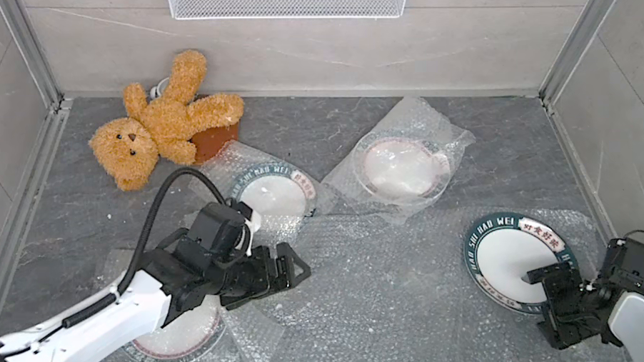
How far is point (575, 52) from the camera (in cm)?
114.7
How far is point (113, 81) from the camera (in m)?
1.24
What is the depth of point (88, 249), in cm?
97.1
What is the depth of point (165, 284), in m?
0.59
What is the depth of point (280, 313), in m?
0.89
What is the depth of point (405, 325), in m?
0.88
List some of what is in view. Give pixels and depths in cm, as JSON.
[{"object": "large bubble wrap sheet", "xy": [393, 303], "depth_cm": 90.6}, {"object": "brown teddy bear", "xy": [128, 151], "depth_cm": 102.3}, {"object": "brown wooden block", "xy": [208, 142], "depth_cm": 110.1}]
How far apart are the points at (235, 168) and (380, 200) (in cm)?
29.8
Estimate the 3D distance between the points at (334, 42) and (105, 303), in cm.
79.6
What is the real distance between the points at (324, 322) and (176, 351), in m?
0.25
